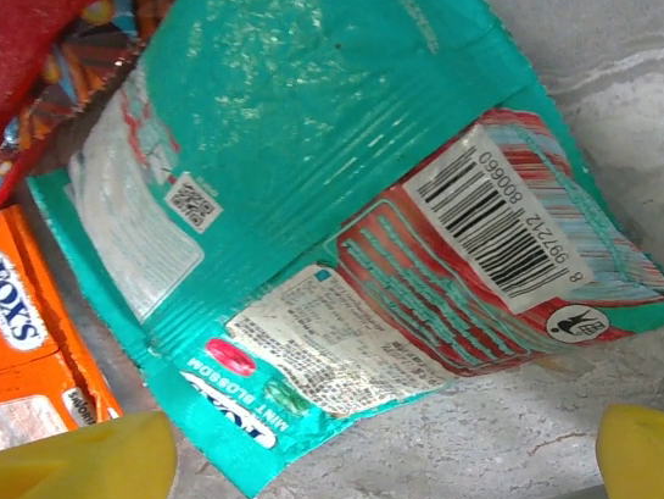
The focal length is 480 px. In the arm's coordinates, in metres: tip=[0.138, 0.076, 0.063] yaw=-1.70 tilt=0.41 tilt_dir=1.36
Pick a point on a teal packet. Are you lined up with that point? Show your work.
Teal packet: at (329, 211)
Going straight down, the gripper lands at: (429, 356)
Error right in the image: about -0.019 m
Error up in the image: about 0.038 m
Image right, in the arm's axes = (cos(yaw), sin(yaw)) = (cos(-1.70), sin(-1.70)) = (-0.129, -0.992)
Image up, in the arm's axes = (-sin(yaw), cos(yaw)) = (0.992, -0.129)
Move = error right * image right + error up * image up = -0.019 * (-0.129, -0.992) + 0.038 * (0.992, -0.129) = (0.040, 0.014) m
Target = tip + move = (0.138, 0.076) + (0.040, 0.014) = (0.178, 0.090) m
Distance to move = sqrt(0.040^2 + 0.014^2) = 0.042 m
Lined up (within 0.02 m)? 0.042 >= 0.02, so no
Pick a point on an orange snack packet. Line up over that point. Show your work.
Orange snack packet: at (51, 391)
Going straight down, the gripper lands at: (429, 356)
Error right in the image: about -0.164 m
Error up in the image: about -0.061 m
Image right, in the arm's axes = (cos(yaw), sin(yaw)) = (cos(-1.70), sin(-1.70)) = (-0.129, -0.992)
Image up, in the arm's axes = (-sin(yaw), cos(yaw)) = (0.992, -0.129)
Move = error right * image right + error up * image up = -0.164 * (-0.129, -0.992) + (-0.061) * (0.992, -0.129) = (-0.039, 0.171) m
Target = tip + move = (0.138, 0.076) + (-0.039, 0.171) = (0.099, 0.247) m
Distance to move = sqrt((-0.039)^2 + 0.171^2) = 0.175 m
Already lined up (within 0.02 m)? 0.175 >= 0.02, so no
